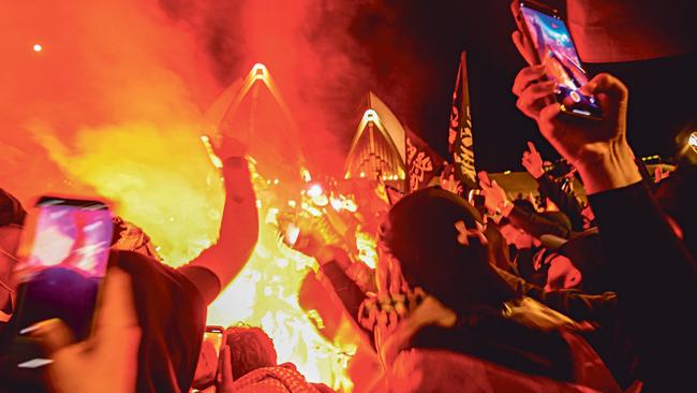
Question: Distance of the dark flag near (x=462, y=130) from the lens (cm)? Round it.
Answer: Maybe 375 centimetres.

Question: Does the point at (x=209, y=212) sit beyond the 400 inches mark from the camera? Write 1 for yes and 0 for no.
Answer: 0

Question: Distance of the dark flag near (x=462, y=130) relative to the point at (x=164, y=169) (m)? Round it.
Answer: That's roughly 2.55 metres.

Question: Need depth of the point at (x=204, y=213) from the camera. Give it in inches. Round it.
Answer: The camera is 186 inches from the point at (x=204, y=213).

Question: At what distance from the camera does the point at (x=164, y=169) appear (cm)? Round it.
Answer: The point at (x=164, y=169) sits about 436 centimetres away.

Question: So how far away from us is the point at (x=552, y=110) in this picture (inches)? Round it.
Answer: Roughly 31 inches from the viewpoint.

